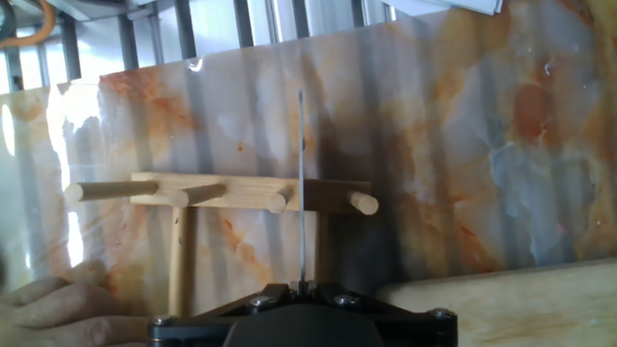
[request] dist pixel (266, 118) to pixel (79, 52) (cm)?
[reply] Around 13.6 centimetres.
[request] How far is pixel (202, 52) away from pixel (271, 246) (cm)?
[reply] My estimate is 14.1 centimetres.
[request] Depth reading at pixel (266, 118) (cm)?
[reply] Looks like 30.0 centimetres.
